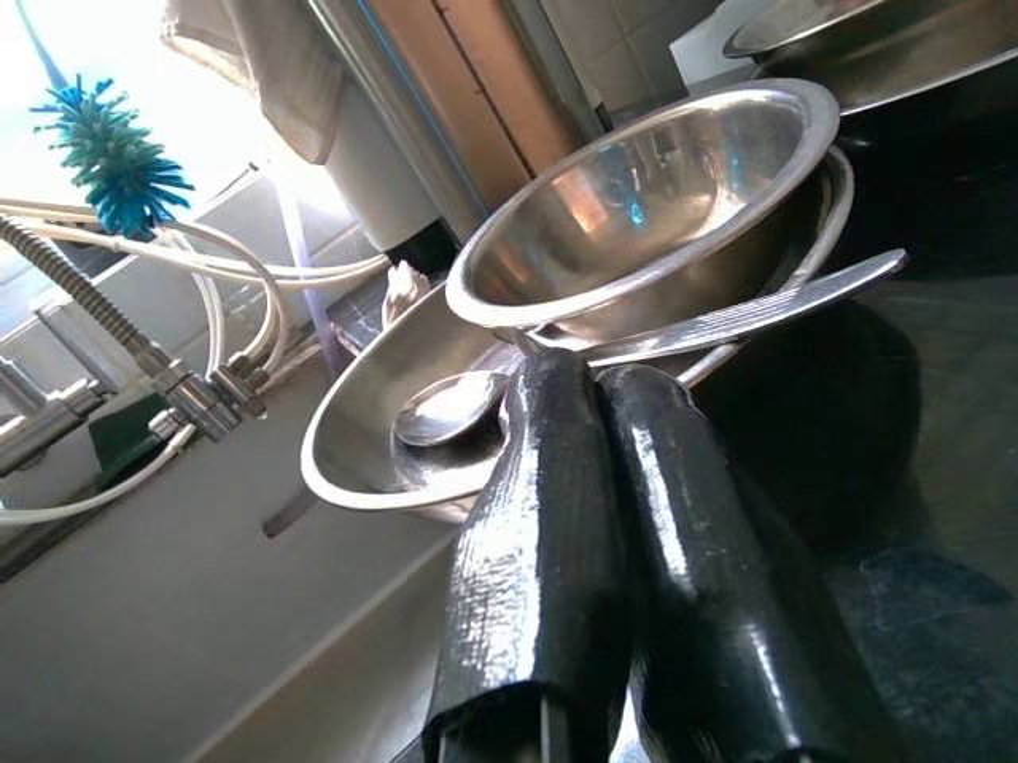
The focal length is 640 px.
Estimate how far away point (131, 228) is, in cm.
37.1
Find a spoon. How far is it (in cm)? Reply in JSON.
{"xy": [447, 409], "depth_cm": 22.6}
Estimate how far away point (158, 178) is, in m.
0.368
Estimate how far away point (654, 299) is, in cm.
15.8
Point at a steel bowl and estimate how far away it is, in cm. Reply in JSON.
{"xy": [662, 223], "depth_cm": 22.0}
